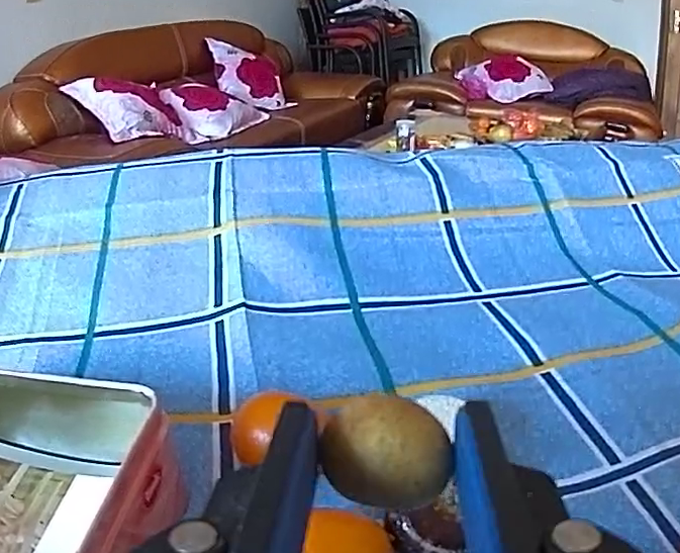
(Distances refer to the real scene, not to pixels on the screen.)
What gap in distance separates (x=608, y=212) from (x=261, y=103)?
8.823 ft

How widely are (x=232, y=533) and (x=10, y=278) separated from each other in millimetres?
350

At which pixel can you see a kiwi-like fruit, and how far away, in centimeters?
[388, 450], 11.5 centimeters

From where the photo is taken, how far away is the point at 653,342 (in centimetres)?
30.3

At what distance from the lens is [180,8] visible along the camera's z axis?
3.197m

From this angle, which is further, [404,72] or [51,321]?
[404,72]

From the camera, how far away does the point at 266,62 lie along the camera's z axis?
3205 mm

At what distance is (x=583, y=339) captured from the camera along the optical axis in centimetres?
31.4

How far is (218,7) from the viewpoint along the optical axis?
3.476 m

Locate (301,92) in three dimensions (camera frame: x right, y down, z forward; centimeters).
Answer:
(-22.3, -102.3, 334.2)

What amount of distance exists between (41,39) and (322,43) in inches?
76.21

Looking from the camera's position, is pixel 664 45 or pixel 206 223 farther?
pixel 664 45

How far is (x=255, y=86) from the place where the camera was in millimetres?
2982

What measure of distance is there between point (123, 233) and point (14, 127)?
82.95 inches

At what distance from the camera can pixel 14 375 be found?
0.727 ft

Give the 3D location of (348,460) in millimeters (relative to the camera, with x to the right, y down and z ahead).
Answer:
(1, 36, 116)

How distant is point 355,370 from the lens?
298 millimetres

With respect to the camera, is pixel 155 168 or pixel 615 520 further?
pixel 155 168
